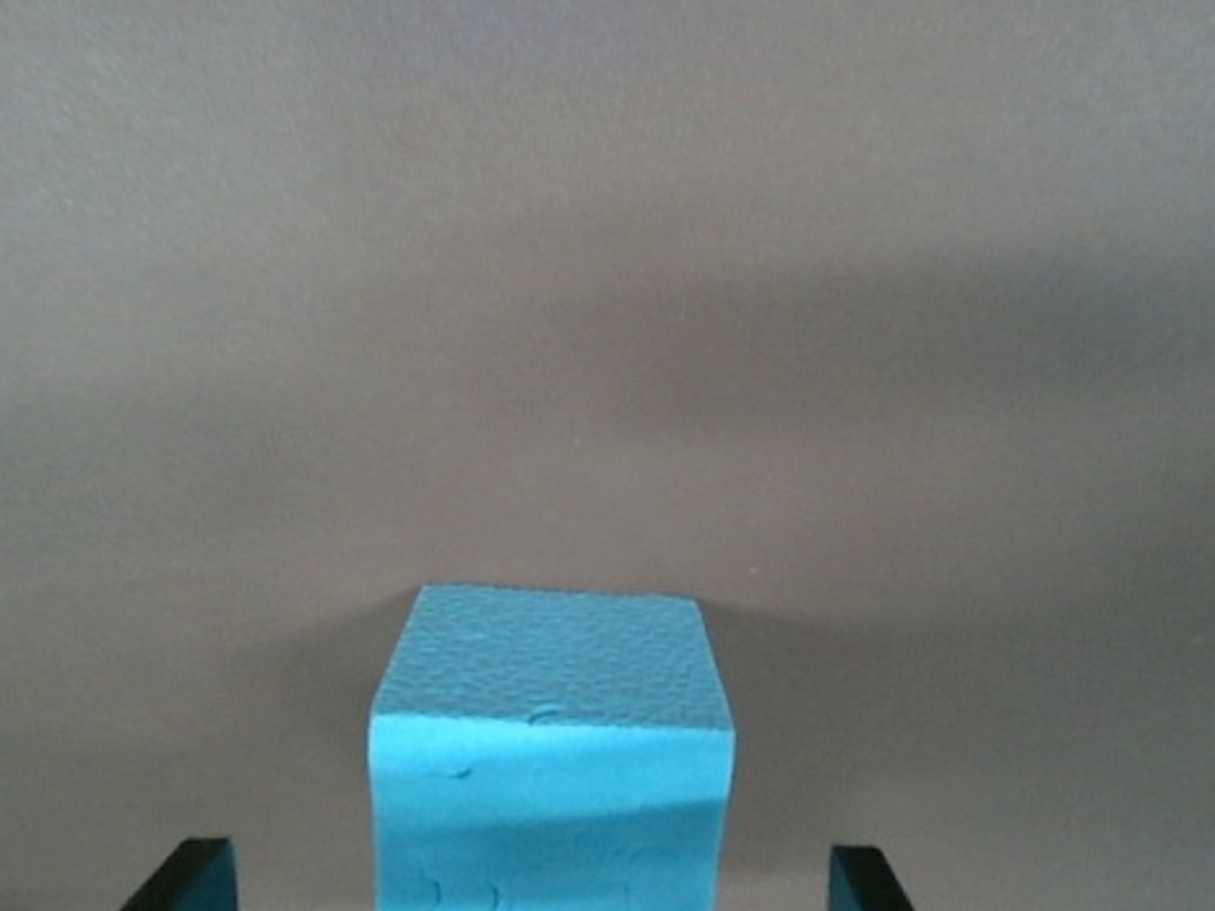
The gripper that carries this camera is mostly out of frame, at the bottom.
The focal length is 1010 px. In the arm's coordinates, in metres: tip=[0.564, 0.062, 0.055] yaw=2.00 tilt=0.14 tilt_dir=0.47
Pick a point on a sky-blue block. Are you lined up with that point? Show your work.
Sky-blue block: pixel (552, 730)
Going straight down, the gripper lands at: (542, 854)
Error right in the image ≈ 0.002 m
Error up in the image ≈ 0.022 m
Image right, in the arm's axes = (cos(yaw), sin(yaw)) = (cos(2.00), sin(2.00)) = (-0.416, 0.909)
Image up, in the arm's axes = (-sin(yaw), cos(yaw)) = (-0.909, -0.416)
Move = error right × image right + error up × image up = 0.002 × (-0.416, 0.909) + 0.022 × (-0.909, -0.416) = (-0.021, -0.007) m
Goal = tip + move = (0.564, 0.062) + (-0.021, -0.007) = (0.543, 0.055) m
Distance to move = √((-0.021)² + (-0.007)²) = 0.022 m
Lined up (within 0.02 m)? 0.022 ≥ 0.02, so no
